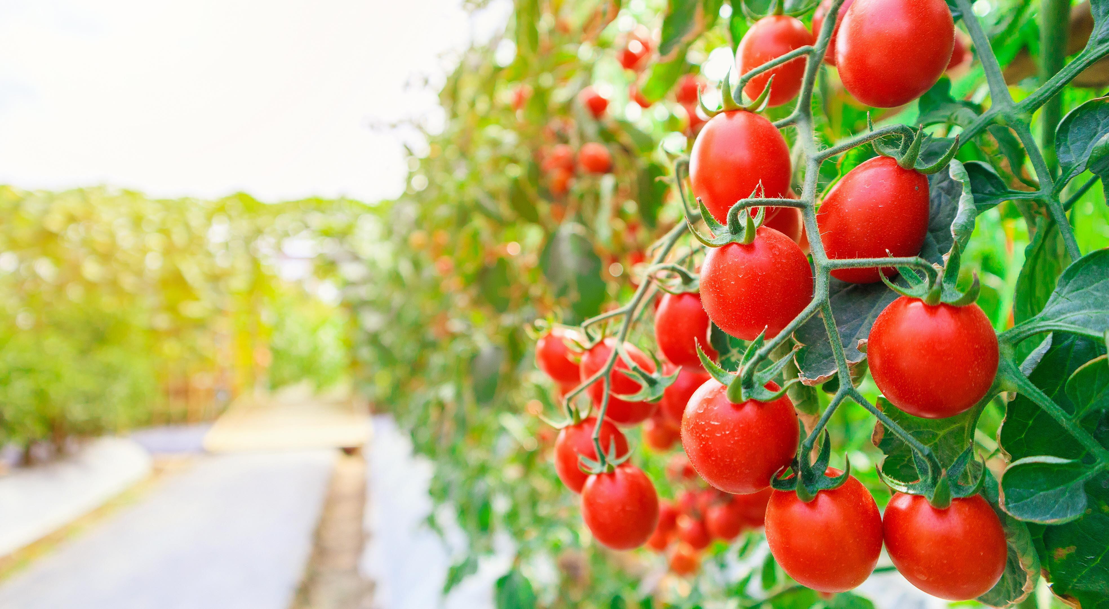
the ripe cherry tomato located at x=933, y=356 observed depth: 155 millimeters
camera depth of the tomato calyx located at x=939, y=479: 168 millimeters
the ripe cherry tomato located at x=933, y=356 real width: 28 millimeters
